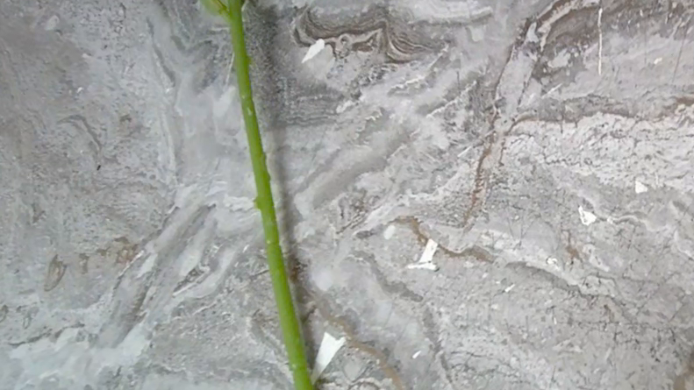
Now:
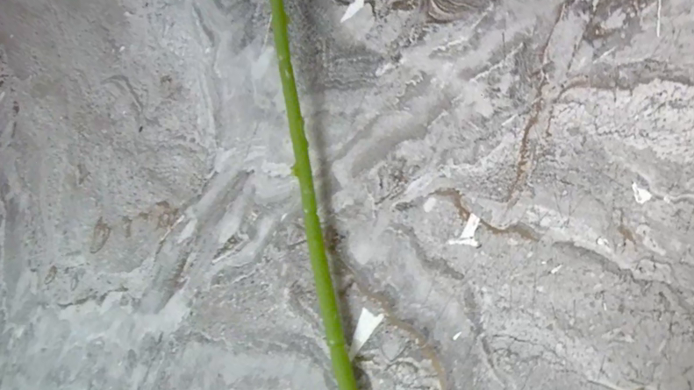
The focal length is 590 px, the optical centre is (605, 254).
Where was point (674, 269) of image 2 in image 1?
[617, 283]
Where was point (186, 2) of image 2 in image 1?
[146, 44]
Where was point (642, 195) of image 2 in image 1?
[587, 217]
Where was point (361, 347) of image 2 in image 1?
[323, 370]
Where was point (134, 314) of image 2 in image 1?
[91, 349]
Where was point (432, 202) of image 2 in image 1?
[391, 230]
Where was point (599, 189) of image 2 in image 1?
[548, 213]
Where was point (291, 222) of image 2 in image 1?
[253, 253]
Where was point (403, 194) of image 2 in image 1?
[363, 223]
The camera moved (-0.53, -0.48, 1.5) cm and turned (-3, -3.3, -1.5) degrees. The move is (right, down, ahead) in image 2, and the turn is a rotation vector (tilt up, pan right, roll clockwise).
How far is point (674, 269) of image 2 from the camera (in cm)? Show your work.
In image 1: (617, 283)
Lens distortion: small
Without the rotation = (617, 283) rotated by (3, 3.3, 1.5) degrees = (651, 253)
Shift in x = 651 - 674 = -23 px
Pixels from centre = 651 - 605 = 46 px
Depth = (focal length × move right - pixels from centre × move ahead) / shift = (590 × (-0.53) - 46 × 1.5) / (-23) = (-312.7 - 69) / (-23) = -381.7 / (-23) = 16.6 cm
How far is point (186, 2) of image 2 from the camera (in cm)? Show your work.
In image 1: (146, 44)
Lens distortion: small, but non-square pixels can throw off triangulation
Depth by eye ≈ 30.3 cm
